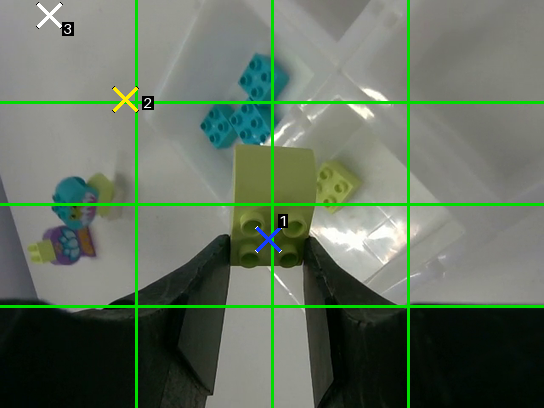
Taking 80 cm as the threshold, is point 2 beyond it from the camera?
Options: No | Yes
No

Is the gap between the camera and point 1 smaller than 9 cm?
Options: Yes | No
No

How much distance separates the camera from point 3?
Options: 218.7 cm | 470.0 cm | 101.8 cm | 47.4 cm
47.4 cm

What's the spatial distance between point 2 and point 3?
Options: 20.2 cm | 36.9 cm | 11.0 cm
20.2 cm

